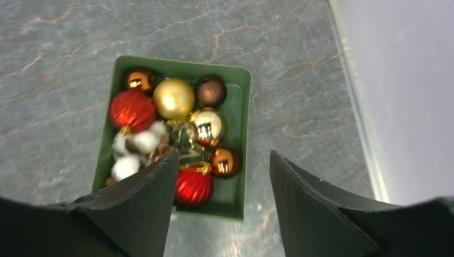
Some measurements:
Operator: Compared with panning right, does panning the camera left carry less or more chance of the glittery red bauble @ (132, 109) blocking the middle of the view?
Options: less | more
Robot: more
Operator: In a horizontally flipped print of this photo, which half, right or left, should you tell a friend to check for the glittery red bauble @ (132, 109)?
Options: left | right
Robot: right
